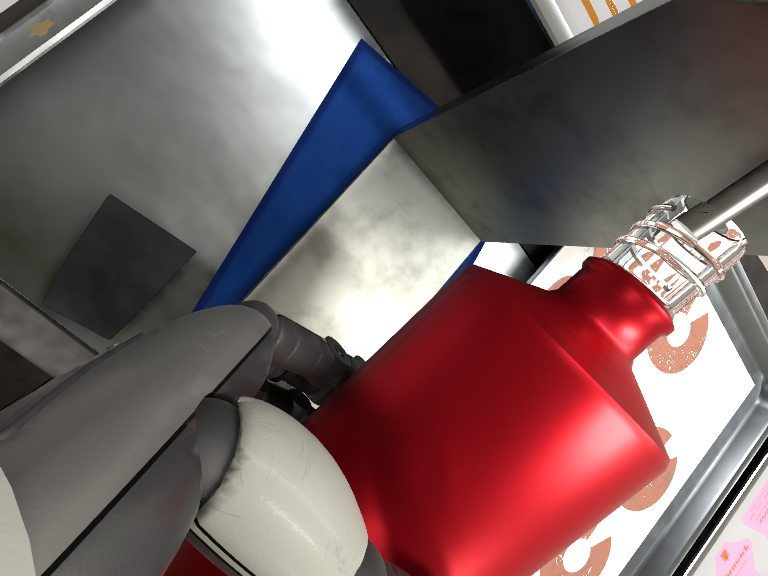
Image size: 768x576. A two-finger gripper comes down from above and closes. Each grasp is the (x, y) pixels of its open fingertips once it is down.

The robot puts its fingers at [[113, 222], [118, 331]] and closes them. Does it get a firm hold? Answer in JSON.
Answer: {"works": false, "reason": "slips"}

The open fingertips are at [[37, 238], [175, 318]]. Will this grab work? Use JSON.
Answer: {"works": true}

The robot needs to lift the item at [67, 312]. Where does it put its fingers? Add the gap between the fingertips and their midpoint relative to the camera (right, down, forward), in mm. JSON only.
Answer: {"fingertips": [[49, 240], [166, 313]], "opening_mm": 70, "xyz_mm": [-154, -5, 246]}

